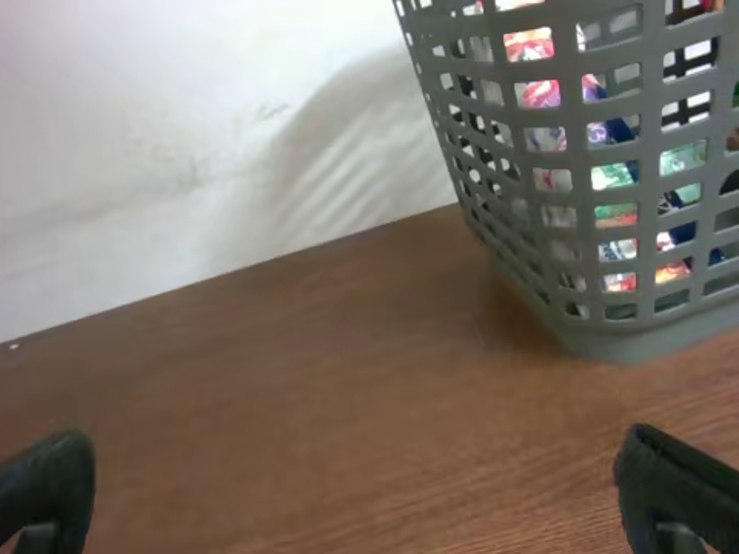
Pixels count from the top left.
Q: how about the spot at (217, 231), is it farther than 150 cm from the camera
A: No
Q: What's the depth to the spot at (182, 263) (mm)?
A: It's about 627 mm away.
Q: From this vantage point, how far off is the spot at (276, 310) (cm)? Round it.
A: 52 cm.
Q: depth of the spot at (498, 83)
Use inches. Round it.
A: Looks like 10 in.
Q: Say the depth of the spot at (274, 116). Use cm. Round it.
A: The spot at (274, 116) sits about 56 cm away.
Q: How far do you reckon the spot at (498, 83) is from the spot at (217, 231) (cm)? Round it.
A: Around 44 cm.
